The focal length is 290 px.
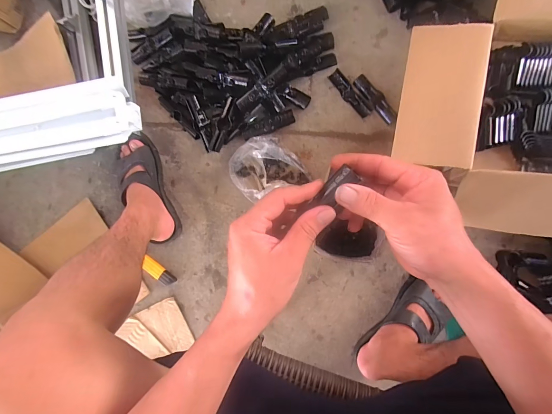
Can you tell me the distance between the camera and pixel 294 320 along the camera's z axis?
680mm

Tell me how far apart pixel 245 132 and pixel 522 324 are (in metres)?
0.599

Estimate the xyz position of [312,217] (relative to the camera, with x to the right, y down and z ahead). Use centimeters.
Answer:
(3.5, 1.0, 27.3)

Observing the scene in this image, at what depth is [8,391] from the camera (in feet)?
0.831

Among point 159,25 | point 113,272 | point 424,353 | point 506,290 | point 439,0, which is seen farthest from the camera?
point 159,25

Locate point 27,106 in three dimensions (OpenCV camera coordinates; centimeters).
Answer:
(-51.9, -21.1, 60.5)

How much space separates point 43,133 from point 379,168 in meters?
0.657

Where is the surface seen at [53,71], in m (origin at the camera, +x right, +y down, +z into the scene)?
(-0.578, -0.353, 0.753)

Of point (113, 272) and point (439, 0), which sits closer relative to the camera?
point (113, 272)

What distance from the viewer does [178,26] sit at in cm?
72.9

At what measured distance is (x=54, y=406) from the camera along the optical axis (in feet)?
0.874

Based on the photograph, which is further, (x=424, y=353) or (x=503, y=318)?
(x=424, y=353)

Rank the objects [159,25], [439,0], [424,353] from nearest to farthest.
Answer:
[424,353]
[439,0]
[159,25]

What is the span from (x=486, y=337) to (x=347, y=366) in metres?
0.480

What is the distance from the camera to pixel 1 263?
0.723 m

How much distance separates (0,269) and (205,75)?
69.6 centimetres

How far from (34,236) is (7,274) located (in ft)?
0.348

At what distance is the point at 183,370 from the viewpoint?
0.842 ft

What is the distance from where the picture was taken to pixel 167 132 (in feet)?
2.444

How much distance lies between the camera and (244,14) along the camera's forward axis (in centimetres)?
73.8

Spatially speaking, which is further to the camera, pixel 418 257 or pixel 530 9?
pixel 530 9

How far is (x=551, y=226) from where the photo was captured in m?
0.547

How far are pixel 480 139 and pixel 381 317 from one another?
1.390 ft
